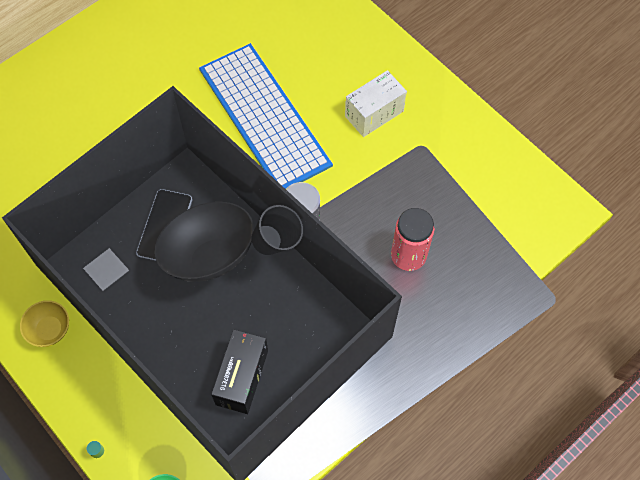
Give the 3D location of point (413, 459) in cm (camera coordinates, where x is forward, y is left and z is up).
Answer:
(242.0, -24.8, -58.3)

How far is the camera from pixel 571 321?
2.583m

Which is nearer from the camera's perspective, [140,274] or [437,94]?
[140,274]

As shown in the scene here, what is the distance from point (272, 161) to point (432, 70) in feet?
1.390

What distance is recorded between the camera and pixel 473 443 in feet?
8.000

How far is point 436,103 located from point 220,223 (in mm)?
558

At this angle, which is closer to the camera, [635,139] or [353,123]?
[353,123]

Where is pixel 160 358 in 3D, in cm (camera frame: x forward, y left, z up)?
(173.4, 30.4, -22.6)

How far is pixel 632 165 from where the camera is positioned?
109.98 inches

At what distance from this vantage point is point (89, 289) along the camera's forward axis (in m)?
1.793

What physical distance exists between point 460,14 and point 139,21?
1.326 metres

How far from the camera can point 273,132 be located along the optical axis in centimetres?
192.9

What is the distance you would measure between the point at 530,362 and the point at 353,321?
944mm

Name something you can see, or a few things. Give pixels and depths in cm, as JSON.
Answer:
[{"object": "cup", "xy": [277, 230], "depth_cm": 169.8}, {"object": "tile", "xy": [106, 269], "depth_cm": 180.8}]

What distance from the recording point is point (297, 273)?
1808 millimetres

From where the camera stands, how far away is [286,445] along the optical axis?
5.478 ft

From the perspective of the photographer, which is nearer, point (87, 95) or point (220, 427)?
point (220, 427)

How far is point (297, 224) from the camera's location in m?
1.648
